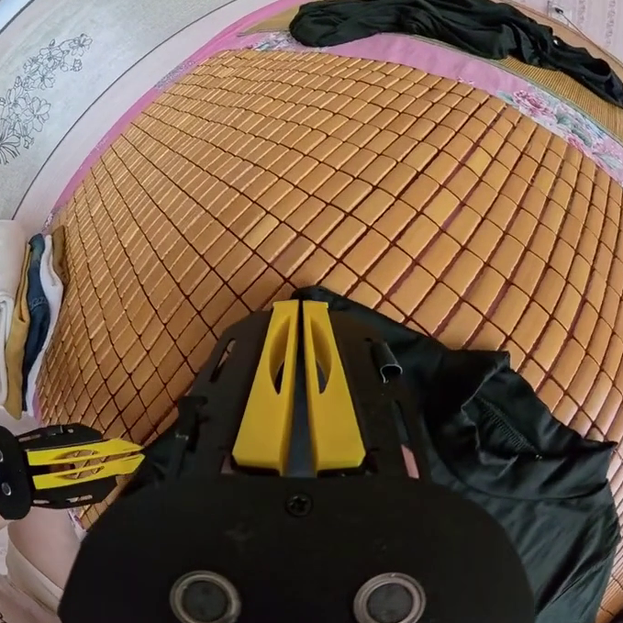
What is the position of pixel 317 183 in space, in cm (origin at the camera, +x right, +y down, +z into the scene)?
(0.7, -13.0, 24.2)

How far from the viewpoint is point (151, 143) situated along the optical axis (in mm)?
374

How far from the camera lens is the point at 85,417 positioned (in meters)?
0.250

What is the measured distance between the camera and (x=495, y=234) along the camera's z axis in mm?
187

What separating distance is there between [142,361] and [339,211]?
0.856ft

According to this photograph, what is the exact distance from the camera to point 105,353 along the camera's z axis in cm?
26.2

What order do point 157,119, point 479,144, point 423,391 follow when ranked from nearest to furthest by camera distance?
point 423,391, point 479,144, point 157,119

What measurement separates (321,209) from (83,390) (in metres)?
0.387

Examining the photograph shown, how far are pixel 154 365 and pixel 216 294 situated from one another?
10.5 centimetres

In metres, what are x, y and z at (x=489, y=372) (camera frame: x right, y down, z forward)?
(0.122, 0.042, 0.149)

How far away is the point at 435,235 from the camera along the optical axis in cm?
20.0

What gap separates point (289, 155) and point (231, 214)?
97 millimetres

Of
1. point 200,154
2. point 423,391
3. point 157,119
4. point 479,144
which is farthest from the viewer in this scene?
point 157,119

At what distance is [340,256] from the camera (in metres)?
0.217

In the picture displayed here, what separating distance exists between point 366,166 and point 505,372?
0.225 meters

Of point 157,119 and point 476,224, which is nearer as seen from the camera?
point 476,224

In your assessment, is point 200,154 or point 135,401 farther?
point 200,154

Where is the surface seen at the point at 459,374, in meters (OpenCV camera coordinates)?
(0.102, 0.044, 0.159)

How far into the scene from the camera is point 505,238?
0.184 m

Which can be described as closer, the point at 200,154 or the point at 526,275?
the point at 526,275

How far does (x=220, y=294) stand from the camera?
0.238m

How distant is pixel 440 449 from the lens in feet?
0.503

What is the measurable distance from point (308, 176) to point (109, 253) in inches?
12.58
